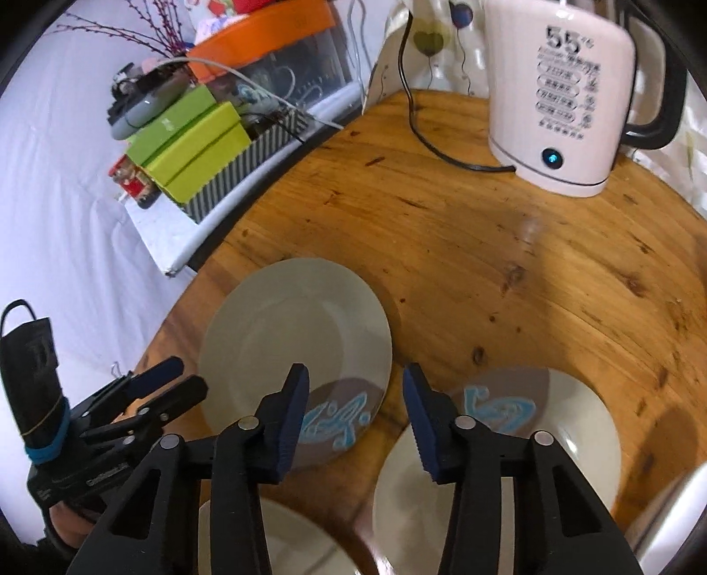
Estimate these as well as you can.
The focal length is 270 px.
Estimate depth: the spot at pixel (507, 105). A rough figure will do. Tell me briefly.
Looks like 157 millimeters.
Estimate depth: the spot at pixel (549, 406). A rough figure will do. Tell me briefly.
Looks like 113 millimeters.
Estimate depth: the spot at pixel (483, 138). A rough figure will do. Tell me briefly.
Looks like 239 millimeters.
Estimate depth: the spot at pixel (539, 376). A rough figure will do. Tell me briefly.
Looks like 119 millimeters.
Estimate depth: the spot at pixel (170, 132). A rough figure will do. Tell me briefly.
Looks like 258 millimeters.
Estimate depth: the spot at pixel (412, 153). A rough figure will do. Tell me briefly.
Looks like 251 millimeters.
